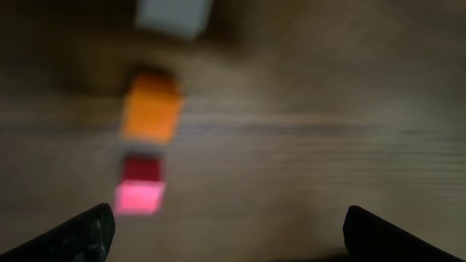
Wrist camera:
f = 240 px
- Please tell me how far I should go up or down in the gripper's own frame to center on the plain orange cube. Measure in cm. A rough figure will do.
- 3 cm up.
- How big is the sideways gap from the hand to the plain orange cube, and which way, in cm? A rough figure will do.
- 4 cm left.
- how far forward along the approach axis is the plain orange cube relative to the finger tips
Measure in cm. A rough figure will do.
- 4 cm.
